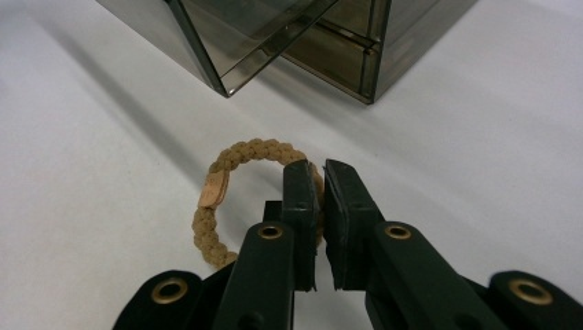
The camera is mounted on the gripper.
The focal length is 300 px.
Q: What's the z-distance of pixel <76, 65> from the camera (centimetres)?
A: 21.0 cm
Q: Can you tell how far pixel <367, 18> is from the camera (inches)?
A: 4.7 in
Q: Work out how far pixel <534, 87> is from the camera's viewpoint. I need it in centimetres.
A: 15.4 cm
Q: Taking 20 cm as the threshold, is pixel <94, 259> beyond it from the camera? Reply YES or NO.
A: NO
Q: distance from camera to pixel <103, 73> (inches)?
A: 8.0 in
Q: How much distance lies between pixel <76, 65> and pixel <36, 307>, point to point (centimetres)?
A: 16.2 cm
